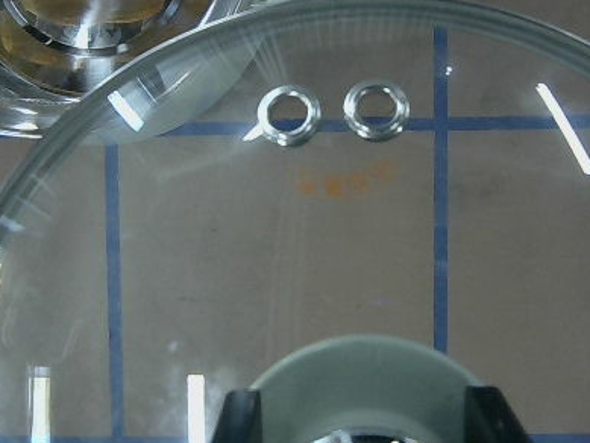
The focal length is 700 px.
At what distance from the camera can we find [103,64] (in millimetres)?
462

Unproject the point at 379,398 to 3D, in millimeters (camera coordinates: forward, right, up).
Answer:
(155, 18, -38)

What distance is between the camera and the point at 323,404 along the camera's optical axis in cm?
15.6

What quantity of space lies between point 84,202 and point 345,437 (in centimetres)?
11.7

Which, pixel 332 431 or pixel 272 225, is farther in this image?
pixel 272 225

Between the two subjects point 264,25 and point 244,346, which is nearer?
point 264,25

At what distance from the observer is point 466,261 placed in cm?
51.1

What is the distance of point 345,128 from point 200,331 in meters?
0.252

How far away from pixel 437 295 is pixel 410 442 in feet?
1.266

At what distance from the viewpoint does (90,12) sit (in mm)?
457

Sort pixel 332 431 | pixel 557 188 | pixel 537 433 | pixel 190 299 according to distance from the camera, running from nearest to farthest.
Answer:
pixel 332 431 < pixel 190 299 < pixel 557 188 < pixel 537 433

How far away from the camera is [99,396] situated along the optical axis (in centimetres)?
48.0

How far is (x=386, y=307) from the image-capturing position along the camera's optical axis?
0.516 meters

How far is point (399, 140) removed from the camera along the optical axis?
19.57 inches

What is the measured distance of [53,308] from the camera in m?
0.225

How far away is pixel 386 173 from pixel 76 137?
12.75 inches

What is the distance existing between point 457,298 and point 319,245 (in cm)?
11.2

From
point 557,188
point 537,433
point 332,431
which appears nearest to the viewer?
point 332,431

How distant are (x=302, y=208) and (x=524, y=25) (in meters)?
0.310

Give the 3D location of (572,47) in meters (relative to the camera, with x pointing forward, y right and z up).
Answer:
(0.190, 0.077, 0.048)

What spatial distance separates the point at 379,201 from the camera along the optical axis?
1.645ft

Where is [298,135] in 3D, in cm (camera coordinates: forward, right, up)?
(25.1, 0.1, 3.1)

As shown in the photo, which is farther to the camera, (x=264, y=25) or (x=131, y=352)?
(x=131, y=352)
